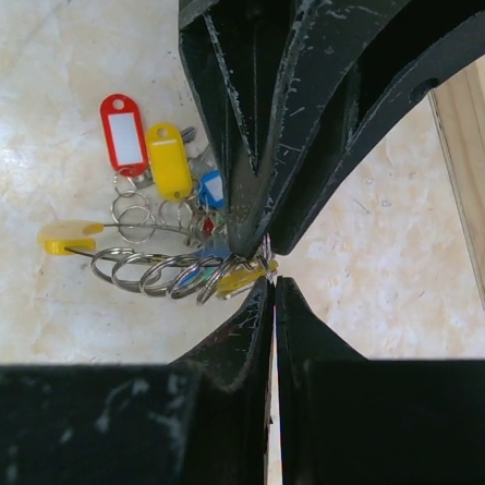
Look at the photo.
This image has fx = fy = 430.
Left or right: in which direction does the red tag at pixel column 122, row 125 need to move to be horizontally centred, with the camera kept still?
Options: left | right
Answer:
right
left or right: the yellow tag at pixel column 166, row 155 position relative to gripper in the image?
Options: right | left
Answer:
left
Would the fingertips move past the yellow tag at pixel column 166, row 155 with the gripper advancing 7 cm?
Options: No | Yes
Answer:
No
